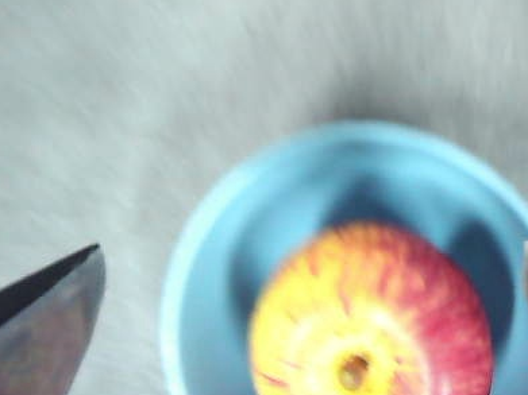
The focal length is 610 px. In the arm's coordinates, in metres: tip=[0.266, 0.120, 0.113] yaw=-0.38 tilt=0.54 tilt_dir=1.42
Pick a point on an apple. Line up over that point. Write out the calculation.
Apple: pixel (373, 340)
Where the gripper would land: (340, 256)
Gap right in the picture ≈ 0.010 m
Gap up in the picture ≈ -0.023 m
Picture right, in the arm's axes = (cos(yaw), sin(yaw)) = (cos(-0.38), sin(-0.38)) = (0.929, -0.371)
Picture up, in the arm's axes = (-sin(yaw), cos(yaw)) = (0.371, 0.929)
Move = gap right × picture right + gap up × picture up = 0.010 × (0.929, -0.371) + (-0.023) × (0.371, 0.929) = (0.001, -0.025) m
Target = tip + move = (0.266, 0.120) + (0.001, -0.025) = (0.267, 0.095) m
Length of the move = √(0.001² + (-0.025)²) = 0.025 m
Lined up already (within 0.02 m)? 0.025 ≥ 0.02, so no
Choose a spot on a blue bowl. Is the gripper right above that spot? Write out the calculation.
Blue bowl: pixel (219, 294)
Where the gripper would land: (340, 256)
Gap right in the picture ≈ -0.044 m
Gap up in the picture ≈ -0.014 m
Picture right, in the arm's axes = (cos(yaw), sin(yaw)) = (cos(-0.38), sin(-0.38)) = (0.929, -0.371)
Picture up, in the arm's axes = (-sin(yaw), cos(yaw)) = (0.371, 0.929)
Move = gap right × picture right + gap up × picture up = -0.044 × (0.929, -0.371) + (-0.014) × (0.371, 0.929) = (-0.046, 0.003) m
Target = tip + move = (0.266, 0.120) + (-0.046, 0.003) = (0.220, 0.123) m
Length of the move = √((-0.046)² + 0.003²) = 0.046 m
Lined up (within 0.02 m)? 0.046 ≥ 0.02, so no
